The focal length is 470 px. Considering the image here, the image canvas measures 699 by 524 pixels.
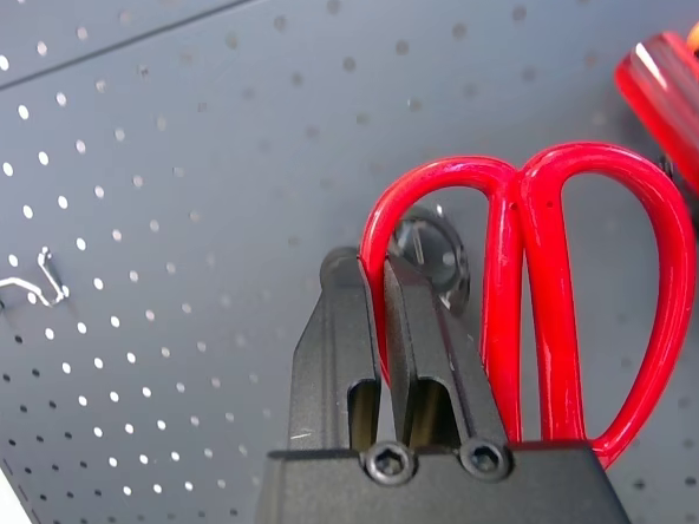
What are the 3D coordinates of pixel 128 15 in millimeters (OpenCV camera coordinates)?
(-101, -113, 210)

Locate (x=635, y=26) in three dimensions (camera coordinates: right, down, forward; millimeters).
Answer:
(109, -90, 172)

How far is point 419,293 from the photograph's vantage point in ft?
0.374

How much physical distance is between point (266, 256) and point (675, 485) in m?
0.237

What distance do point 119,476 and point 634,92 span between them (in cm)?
35.3

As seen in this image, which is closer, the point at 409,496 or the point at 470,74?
the point at 409,496

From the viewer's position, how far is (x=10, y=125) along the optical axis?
241mm

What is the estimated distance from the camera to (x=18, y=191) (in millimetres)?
254

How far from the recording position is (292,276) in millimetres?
236

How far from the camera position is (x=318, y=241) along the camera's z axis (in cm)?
22.7

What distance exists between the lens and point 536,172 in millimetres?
117

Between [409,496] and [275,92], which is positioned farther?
[275,92]

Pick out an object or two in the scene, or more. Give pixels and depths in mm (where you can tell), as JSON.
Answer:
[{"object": "bare double hook", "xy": [13, 282]}, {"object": "red-handled scissors", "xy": [546, 281], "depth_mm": 117}]

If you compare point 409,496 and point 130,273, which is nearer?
point 409,496

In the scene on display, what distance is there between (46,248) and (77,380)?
3.35 inches

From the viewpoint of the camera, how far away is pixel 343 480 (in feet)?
0.210

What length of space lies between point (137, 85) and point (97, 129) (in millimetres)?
34

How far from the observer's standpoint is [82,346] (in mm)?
278
